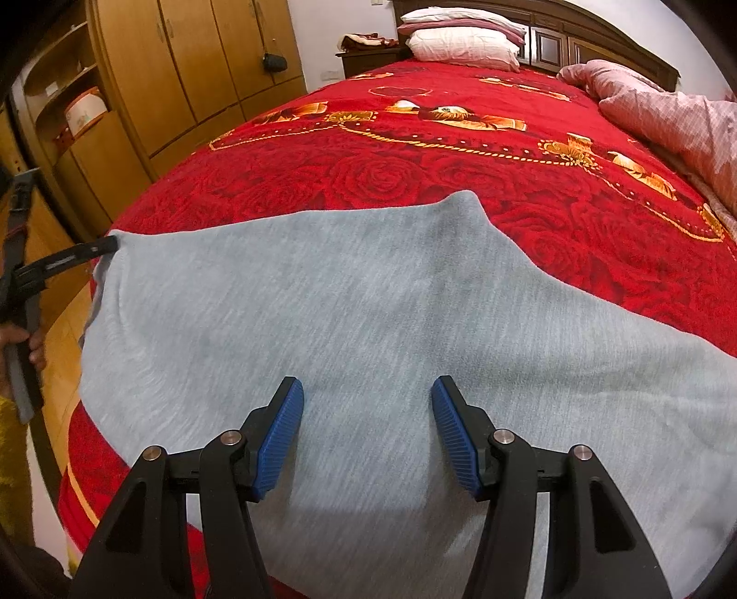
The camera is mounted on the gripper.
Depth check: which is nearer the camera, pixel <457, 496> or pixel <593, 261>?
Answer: Closer: pixel <457, 496>
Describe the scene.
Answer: A grey piece of fabric is spread over a bed with a red, rose-patterned cover, with pillows stacked by a dark headboard. Two black gripper fingers with blue pads reach in from the bottom, and another gripper at the left, held by a hand, touches the fabric's edge. Tall cabinets and shelves stand in the background on the left.
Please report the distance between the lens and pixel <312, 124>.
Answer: Roughly 13.2 inches from the viewpoint.
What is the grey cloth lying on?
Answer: A red patterned bedspread
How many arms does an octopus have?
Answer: Eight
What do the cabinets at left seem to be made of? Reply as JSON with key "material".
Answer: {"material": "wood"}
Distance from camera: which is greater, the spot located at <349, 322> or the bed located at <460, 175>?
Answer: It would be the bed.
